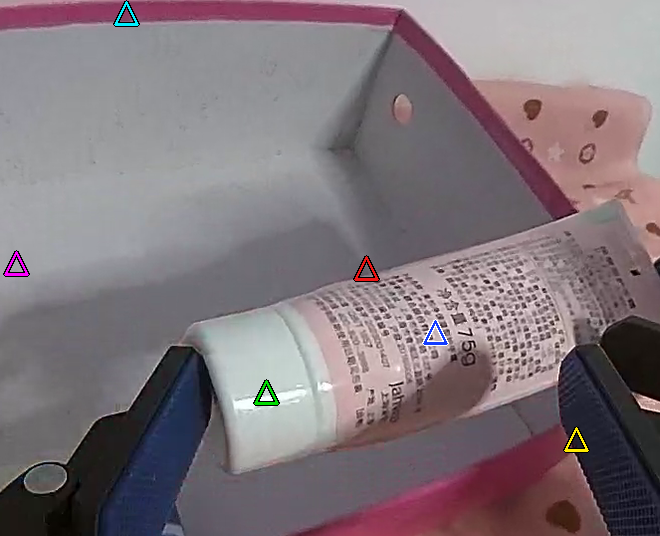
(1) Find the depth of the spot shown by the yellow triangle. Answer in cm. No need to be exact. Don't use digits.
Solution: Eleven centimetres.
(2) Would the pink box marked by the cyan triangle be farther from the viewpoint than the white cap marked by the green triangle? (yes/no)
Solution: Yes.
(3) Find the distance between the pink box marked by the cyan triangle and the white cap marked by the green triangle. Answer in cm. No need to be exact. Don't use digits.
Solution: Twenty-two centimetres.
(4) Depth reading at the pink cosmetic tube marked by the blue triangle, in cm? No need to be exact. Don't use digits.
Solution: Thirteen centimetres.
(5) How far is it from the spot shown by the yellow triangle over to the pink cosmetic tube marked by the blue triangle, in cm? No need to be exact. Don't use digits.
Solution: Four centimetres.
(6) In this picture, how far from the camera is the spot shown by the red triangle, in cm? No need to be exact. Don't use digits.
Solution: Thirty-three centimetres.
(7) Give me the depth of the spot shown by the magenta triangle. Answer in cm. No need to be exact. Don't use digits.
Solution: Twenty-seven centimetres.
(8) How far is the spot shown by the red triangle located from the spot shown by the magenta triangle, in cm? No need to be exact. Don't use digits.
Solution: Eighteen centimetres.
